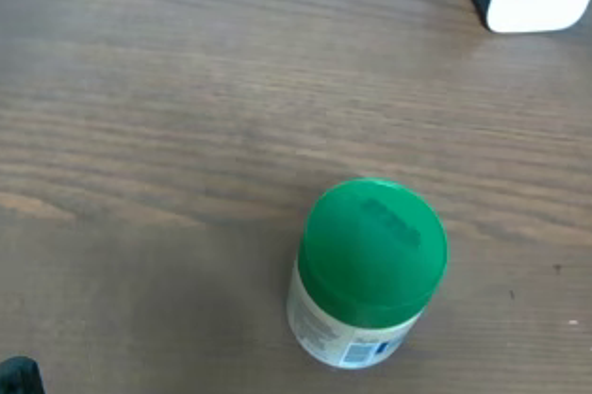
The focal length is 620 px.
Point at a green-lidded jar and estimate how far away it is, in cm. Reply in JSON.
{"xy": [370, 268], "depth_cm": 26.5}
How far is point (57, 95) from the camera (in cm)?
39.8
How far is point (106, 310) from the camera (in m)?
0.322
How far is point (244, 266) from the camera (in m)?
0.348
